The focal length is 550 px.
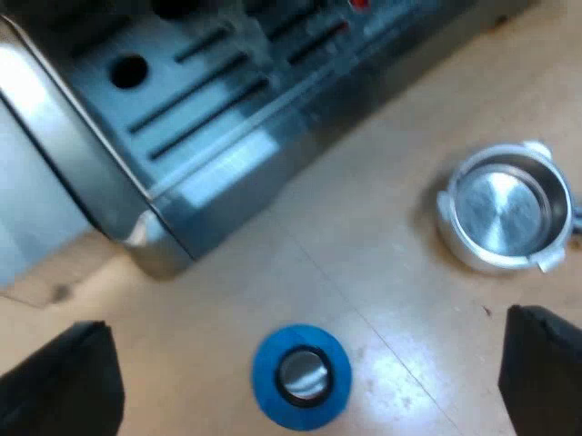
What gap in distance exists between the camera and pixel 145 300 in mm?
291

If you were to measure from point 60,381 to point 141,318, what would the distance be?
201 millimetres

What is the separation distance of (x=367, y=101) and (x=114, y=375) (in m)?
0.206

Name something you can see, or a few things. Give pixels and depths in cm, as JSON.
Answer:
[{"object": "wooden table", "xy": [382, 272], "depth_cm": 29.9}, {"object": "espresso machine", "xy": [209, 117], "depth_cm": 25.5}, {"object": "metal holder", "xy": [506, 218], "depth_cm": 28.4}, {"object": "blue tamper", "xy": [302, 377], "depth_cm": 28.2}]

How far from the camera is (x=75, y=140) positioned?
9.94 inches

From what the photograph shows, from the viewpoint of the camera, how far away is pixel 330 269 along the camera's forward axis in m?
0.298

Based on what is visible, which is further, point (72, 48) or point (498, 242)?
point (498, 242)

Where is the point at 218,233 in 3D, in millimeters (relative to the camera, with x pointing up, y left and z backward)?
(-1, 40, -278)

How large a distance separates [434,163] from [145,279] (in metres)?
0.172

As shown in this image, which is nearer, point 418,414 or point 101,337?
point 101,337

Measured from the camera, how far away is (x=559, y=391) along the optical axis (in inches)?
3.81

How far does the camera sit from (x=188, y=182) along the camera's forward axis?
0.248 metres

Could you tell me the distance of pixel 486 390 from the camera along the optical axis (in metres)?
0.285

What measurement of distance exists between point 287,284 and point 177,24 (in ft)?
0.462

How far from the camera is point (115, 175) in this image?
248 mm

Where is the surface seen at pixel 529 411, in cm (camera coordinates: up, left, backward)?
(-3.5, -4.5, -10.8)

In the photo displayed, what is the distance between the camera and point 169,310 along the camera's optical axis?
290 mm

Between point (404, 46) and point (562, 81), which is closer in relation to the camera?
point (404, 46)
